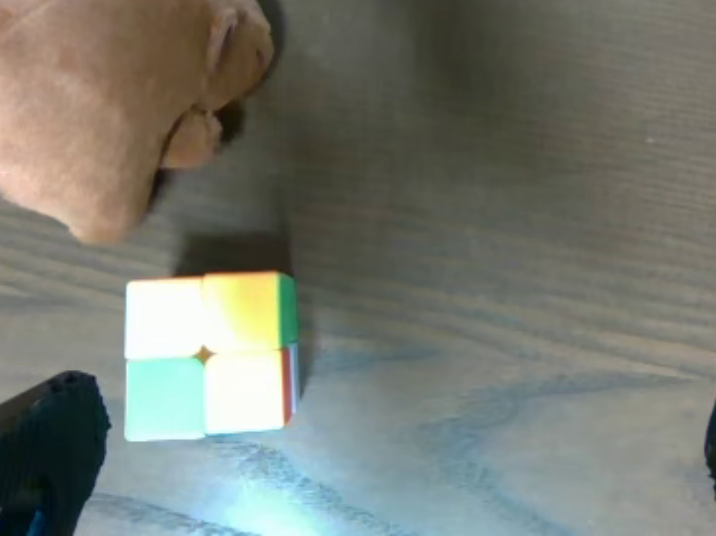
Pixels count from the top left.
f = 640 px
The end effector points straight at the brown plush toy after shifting 0.091 metres left and 0.022 metres up.
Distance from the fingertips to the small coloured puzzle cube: 0.123 metres.
